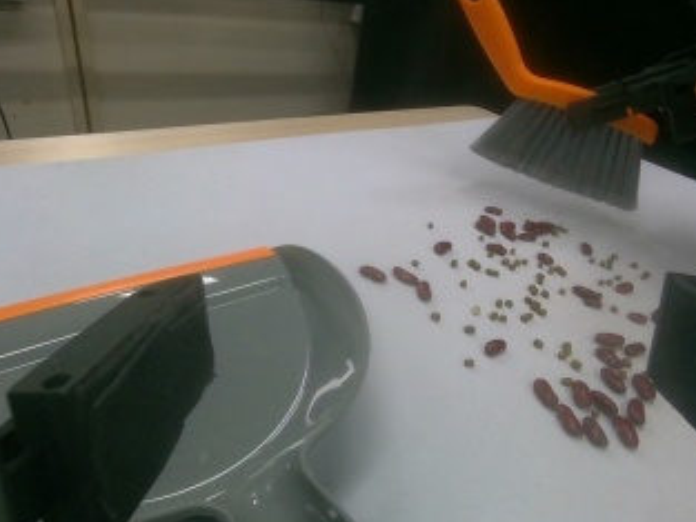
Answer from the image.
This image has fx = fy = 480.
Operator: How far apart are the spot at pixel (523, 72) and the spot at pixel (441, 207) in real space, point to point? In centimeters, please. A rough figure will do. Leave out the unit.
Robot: 12
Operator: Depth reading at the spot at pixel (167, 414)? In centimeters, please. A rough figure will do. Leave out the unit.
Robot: 8
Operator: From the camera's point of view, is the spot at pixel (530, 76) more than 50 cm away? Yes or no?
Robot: No.
